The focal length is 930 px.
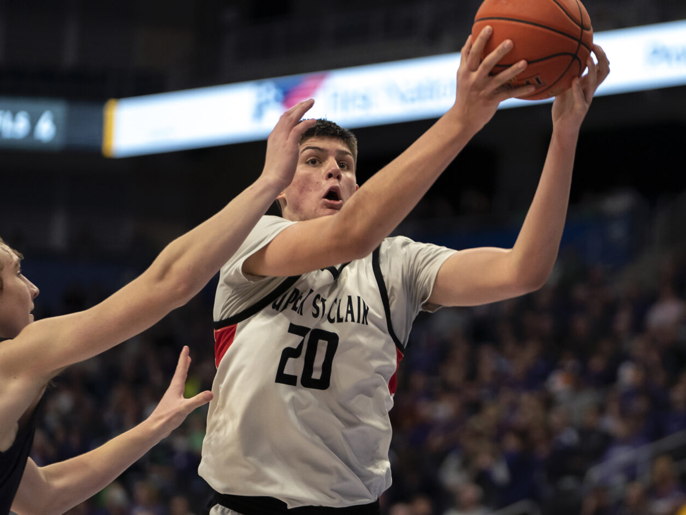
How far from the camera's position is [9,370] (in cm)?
258

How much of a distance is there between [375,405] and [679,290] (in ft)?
37.6

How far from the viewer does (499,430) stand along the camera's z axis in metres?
11.7

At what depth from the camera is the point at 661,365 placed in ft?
38.2

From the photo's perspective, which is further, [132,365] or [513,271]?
[132,365]

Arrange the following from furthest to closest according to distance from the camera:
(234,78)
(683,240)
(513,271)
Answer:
(234,78) > (683,240) > (513,271)

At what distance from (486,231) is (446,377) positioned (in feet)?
19.2

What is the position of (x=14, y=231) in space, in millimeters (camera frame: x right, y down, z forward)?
(-8237, -664, 23538)

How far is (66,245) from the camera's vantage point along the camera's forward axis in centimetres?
2382

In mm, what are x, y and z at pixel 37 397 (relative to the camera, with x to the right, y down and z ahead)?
(-885, 405, 2718)

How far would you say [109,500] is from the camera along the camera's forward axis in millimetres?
12607

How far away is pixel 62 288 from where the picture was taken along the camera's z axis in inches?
873

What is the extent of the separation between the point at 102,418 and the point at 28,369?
13.3 metres

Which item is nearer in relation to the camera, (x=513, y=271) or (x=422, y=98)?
(x=513, y=271)

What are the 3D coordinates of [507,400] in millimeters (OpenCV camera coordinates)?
(2204, 1923, 12381)

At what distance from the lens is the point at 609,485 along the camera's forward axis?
405 inches

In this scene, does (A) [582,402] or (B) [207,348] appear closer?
(A) [582,402]

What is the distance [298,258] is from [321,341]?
0.49m

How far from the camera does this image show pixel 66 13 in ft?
81.6

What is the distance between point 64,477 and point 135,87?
18999 millimetres

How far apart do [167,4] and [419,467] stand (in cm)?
1773

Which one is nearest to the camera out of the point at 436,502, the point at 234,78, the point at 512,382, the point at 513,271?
the point at 513,271

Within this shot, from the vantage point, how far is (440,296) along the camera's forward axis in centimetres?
355
